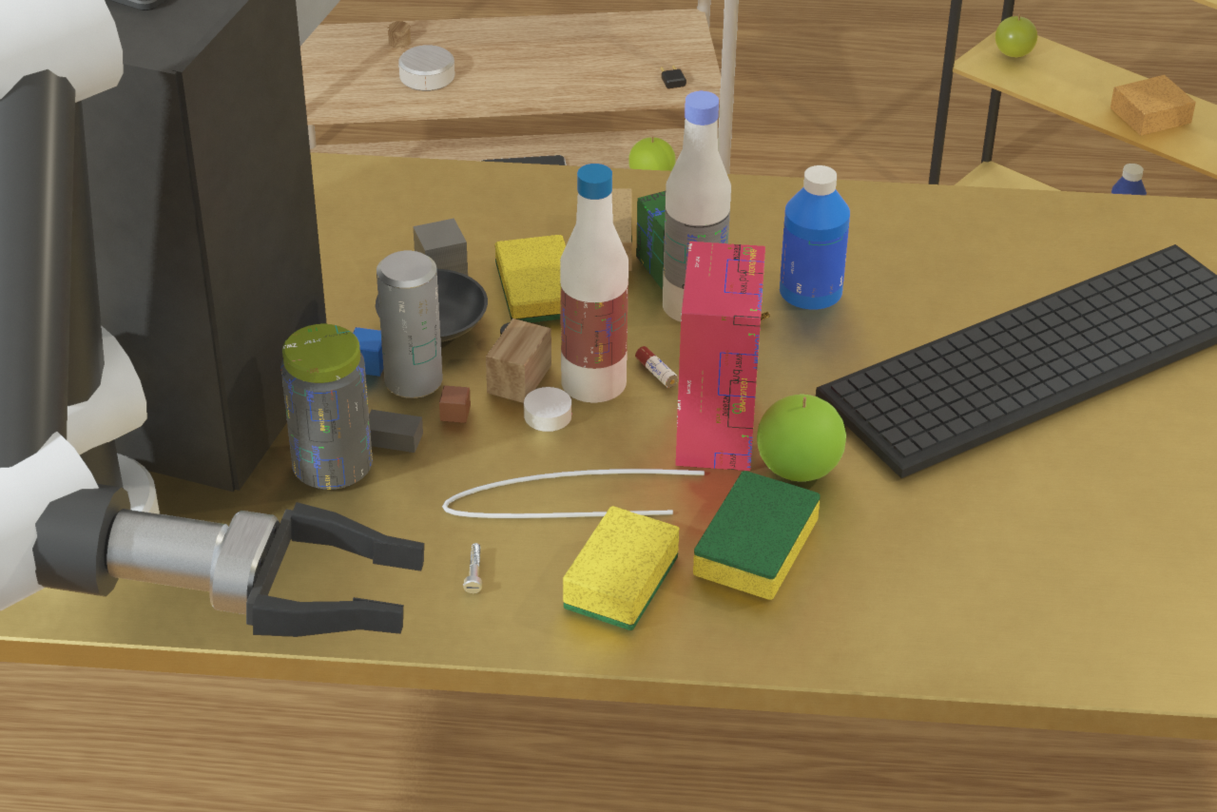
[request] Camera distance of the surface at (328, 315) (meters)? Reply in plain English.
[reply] The camera is 2.09 meters from the surface at (328, 315).
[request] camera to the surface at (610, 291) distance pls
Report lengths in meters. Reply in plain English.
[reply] About 1.92 meters.
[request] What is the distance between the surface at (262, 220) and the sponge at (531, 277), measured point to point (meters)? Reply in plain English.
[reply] Roughly 0.35 meters in a straight line.
